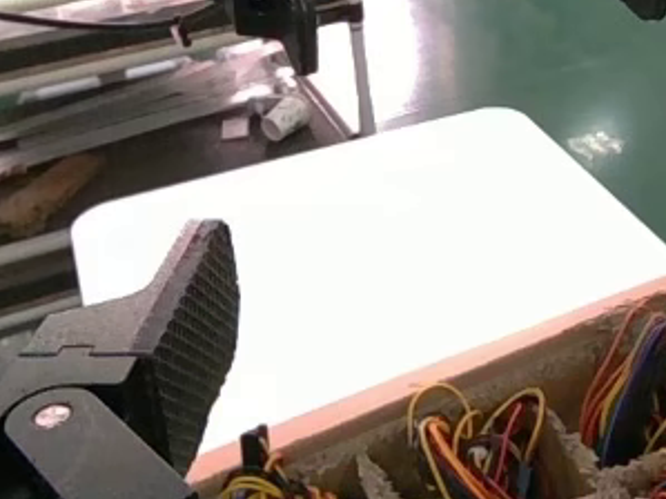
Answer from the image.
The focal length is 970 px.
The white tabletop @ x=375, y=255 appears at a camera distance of 102.6 cm.
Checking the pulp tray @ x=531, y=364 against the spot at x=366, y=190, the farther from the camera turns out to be the spot at x=366, y=190.
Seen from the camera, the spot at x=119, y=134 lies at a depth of 183.8 cm.
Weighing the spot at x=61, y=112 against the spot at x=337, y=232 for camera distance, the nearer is the spot at x=337, y=232.
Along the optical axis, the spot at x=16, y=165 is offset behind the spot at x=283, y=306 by 81.4 cm.
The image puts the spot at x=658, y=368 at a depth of 48.0 cm.
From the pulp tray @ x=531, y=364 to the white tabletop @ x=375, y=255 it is 52.7 cm.
